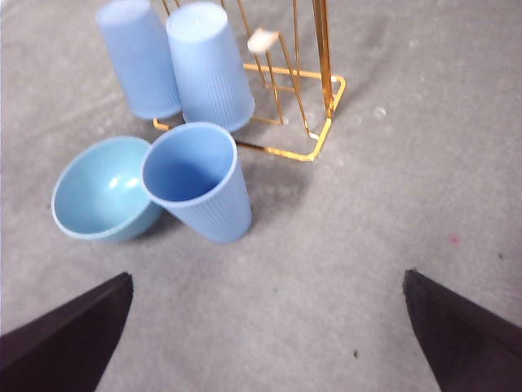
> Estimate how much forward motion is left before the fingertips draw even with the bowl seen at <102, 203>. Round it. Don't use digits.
twenty-eight centimetres
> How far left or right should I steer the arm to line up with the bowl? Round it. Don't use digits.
left by eighteen centimetres
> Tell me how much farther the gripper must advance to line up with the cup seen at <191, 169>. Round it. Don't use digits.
twenty-three centimetres
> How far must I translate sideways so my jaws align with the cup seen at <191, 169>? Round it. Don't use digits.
left by seven centimetres
